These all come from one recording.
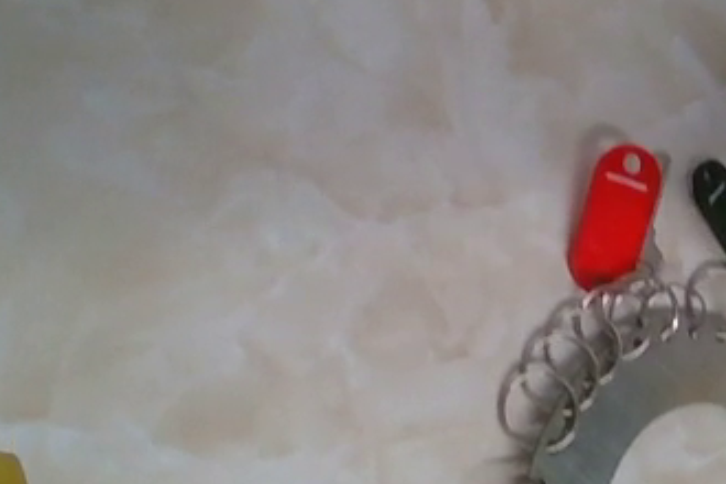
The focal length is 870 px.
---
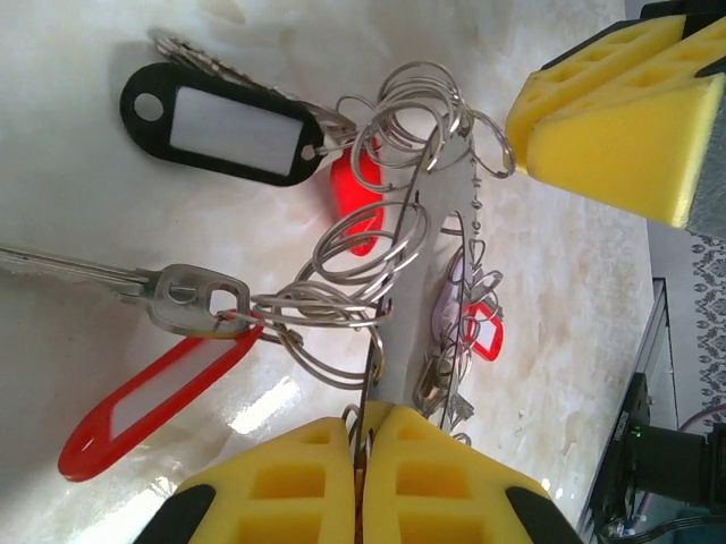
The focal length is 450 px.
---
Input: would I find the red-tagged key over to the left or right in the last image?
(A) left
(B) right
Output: (A) left
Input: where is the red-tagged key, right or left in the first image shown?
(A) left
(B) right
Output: (B) right
